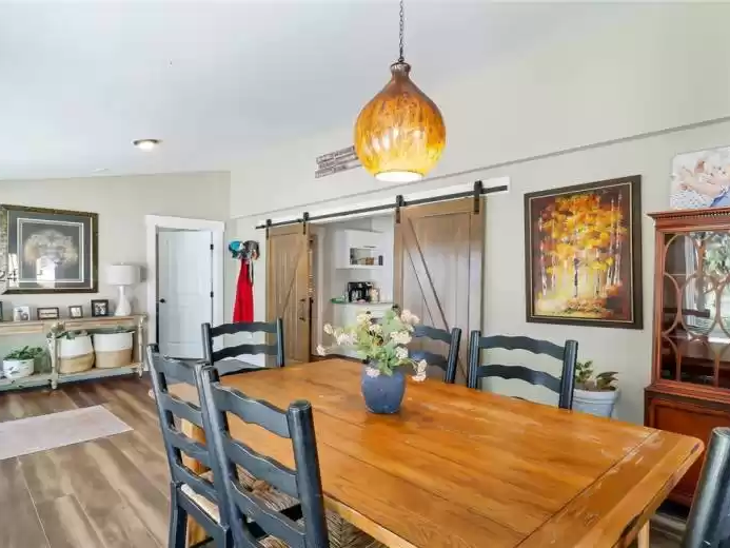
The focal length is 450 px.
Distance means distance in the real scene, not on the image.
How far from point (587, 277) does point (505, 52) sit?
65.9 inches

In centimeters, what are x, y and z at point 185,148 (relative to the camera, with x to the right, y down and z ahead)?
(-190, -133, 468)

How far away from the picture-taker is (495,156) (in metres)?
3.46

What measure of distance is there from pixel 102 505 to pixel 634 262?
3.45 metres

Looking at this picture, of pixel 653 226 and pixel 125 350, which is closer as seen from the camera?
pixel 653 226

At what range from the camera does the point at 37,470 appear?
9.41ft

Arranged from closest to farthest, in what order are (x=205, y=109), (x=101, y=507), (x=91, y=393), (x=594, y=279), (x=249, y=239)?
(x=101, y=507) → (x=594, y=279) → (x=205, y=109) → (x=91, y=393) → (x=249, y=239)

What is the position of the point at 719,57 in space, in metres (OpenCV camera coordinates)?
(1.93, -1.18, 2.51)

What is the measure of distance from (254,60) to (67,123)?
1595 mm

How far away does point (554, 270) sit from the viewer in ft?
10.5

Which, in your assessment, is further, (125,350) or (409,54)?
(125,350)

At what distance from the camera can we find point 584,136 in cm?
301

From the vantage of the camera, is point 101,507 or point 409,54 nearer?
point 101,507

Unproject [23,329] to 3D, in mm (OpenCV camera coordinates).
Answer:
(-3649, 591, 4659)

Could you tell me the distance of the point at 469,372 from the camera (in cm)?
225

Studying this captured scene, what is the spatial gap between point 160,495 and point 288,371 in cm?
112

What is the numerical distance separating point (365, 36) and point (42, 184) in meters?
4.41

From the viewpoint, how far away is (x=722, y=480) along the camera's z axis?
831mm

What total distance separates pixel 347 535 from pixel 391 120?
140 cm

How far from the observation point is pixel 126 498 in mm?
2532

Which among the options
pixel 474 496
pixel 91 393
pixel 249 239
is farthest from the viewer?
pixel 249 239

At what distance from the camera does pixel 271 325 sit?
272 cm

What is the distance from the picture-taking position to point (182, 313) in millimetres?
6435
